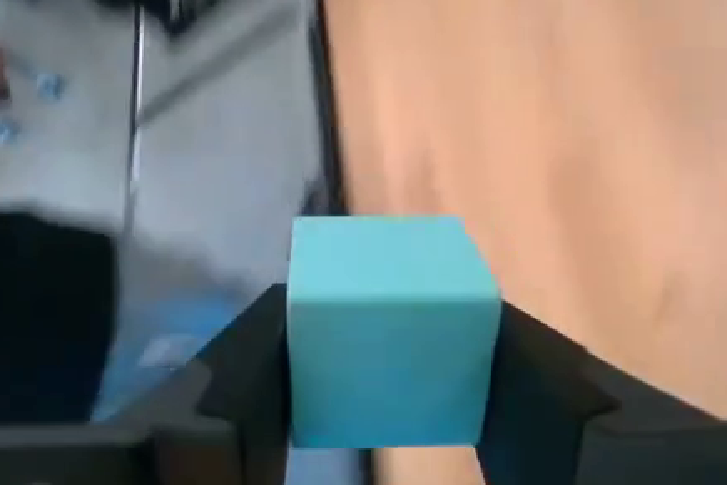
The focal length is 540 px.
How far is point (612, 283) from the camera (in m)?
0.372
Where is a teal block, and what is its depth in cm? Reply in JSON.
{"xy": [391, 288], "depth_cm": 7.6}
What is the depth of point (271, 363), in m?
0.070
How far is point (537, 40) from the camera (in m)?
0.468
